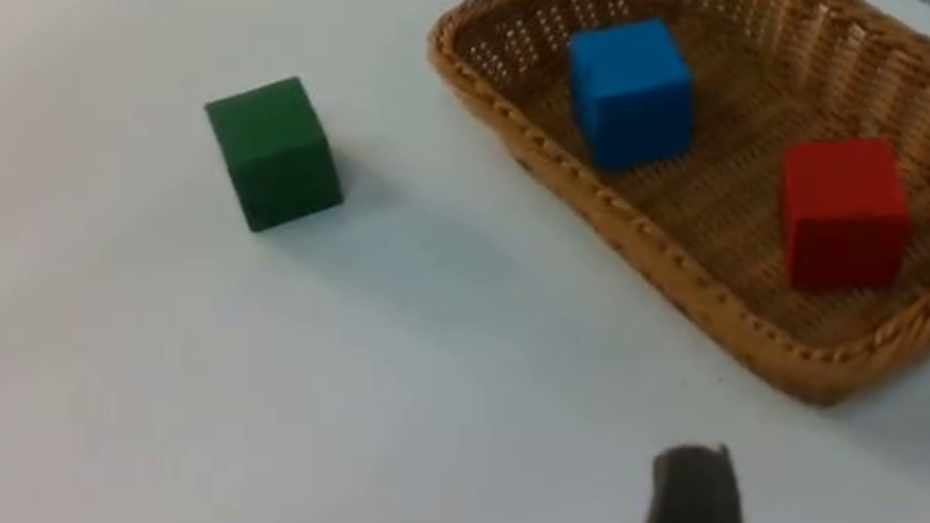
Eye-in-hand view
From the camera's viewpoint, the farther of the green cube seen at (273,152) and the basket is the green cube.
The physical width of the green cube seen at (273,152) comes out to 1.9 inches.
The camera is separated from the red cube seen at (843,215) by 20.5 inches.
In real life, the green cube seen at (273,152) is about 2.7 inches long.
